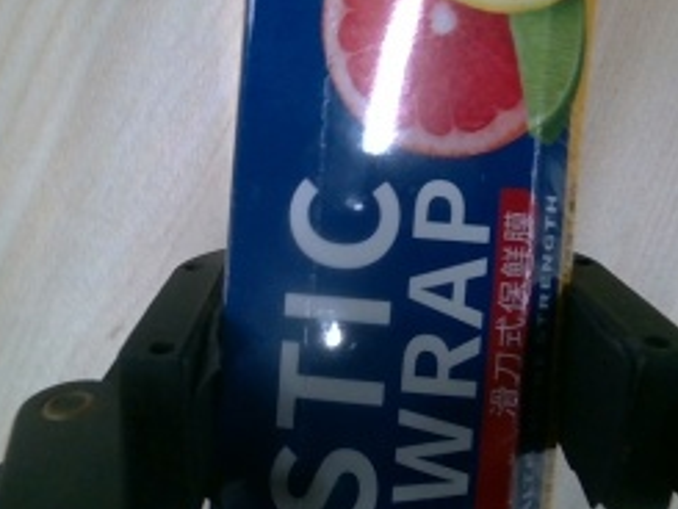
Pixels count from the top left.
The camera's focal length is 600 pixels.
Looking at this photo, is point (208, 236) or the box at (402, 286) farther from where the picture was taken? point (208, 236)
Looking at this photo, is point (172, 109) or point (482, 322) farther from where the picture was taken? point (172, 109)
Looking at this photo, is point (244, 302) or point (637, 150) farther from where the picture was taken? point (637, 150)
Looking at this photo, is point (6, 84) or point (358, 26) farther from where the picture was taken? point (6, 84)
